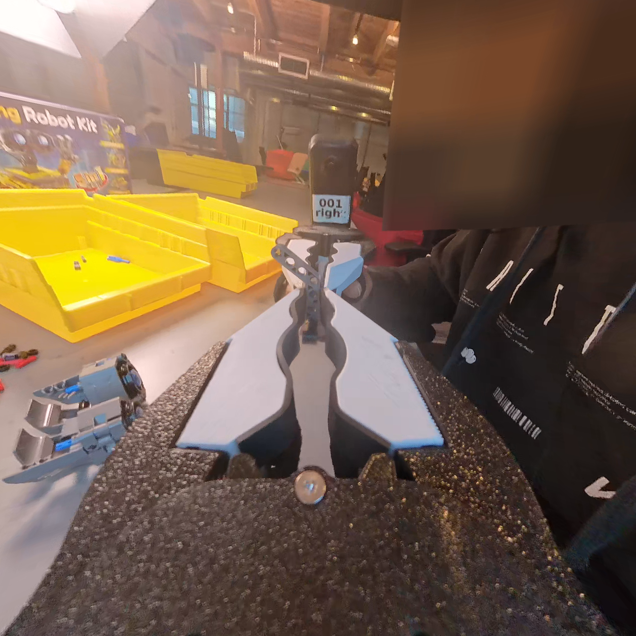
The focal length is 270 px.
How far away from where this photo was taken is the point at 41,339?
0.966ft

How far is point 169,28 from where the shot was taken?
11.974ft

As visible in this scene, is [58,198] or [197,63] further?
[197,63]

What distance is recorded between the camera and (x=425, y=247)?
1.063 m

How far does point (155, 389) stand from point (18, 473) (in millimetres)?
108

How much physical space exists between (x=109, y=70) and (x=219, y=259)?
46.9 cm

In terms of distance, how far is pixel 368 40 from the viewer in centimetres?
422.4

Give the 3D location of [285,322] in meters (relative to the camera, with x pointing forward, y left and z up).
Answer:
(0.106, 0.013, -0.002)

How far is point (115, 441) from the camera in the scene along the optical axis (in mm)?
183

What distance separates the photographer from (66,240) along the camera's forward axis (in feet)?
1.552

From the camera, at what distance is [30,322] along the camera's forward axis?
1.030 feet

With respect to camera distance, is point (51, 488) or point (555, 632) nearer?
point (555, 632)

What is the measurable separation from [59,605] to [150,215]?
0.507 metres

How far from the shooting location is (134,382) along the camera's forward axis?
0.742 feet

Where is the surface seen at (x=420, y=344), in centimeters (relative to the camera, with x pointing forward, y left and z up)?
(41.7, -16.1, -4.2)

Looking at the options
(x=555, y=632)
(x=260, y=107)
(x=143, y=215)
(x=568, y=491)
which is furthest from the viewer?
(x=260, y=107)

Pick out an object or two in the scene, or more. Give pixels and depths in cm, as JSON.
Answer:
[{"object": "grey beam", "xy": [300, 272], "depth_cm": 14.5}]

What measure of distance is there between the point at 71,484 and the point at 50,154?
1.887 ft
